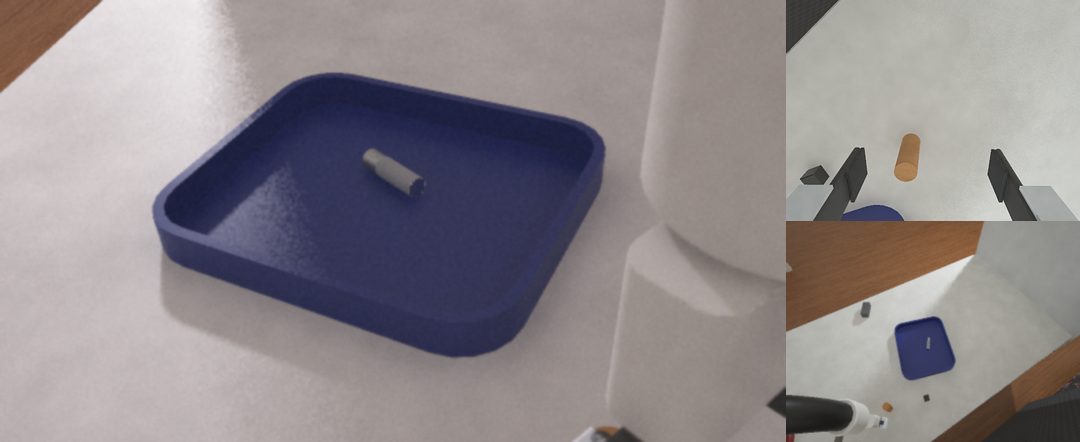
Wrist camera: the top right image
> depth check: the cylinder seen at x=908, y=158 beyond the block seen at x=815, y=176?
Nope.
> Is the spot at x=1035, y=73 nearer the camera than the spot at x=1033, y=171, or is it the reverse?
spot at x=1035, y=73
> Taking depth into account, what's the distance between the cylinder seen at x=908, y=158 and the block seen at x=815, y=176 in m?
0.133
